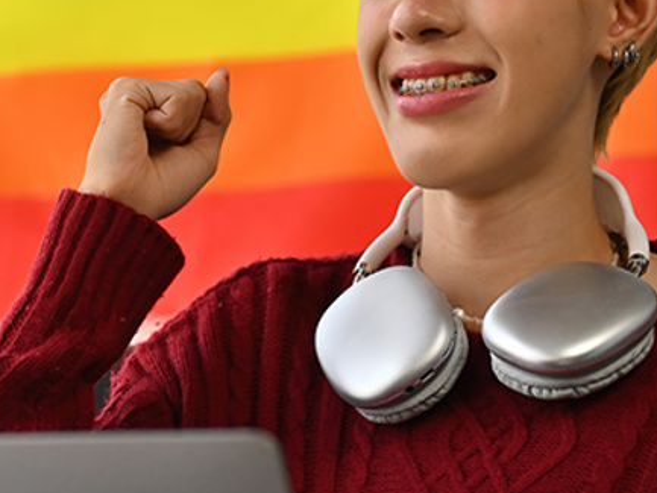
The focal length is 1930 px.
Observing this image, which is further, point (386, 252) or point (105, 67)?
point (105, 67)

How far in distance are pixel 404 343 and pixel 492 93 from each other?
0.63 feet

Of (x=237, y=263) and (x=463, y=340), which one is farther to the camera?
(x=237, y=263)

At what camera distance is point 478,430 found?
128 cm

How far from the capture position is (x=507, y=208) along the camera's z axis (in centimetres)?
138

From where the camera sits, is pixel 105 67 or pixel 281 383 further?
pixel 105 67

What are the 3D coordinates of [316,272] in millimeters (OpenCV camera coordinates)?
(-10, 20, 1480)

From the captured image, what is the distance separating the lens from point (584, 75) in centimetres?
137

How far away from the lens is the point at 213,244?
2480mm

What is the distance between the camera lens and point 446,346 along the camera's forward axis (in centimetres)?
124

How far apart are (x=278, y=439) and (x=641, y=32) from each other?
0.39 metres

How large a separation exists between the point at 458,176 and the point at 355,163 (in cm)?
112

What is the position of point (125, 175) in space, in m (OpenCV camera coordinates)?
(-0.15, -0.05, 1.38)

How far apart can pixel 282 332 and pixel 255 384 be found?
0.04 m

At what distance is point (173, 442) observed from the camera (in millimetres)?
734

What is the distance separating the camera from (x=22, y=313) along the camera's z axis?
4.39ft

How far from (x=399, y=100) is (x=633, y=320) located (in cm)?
23

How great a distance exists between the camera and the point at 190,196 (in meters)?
1.41

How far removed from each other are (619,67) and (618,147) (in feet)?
3.12

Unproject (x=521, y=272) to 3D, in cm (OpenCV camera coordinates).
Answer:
(14, 2, 138)

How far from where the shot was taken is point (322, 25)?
98.4 inches
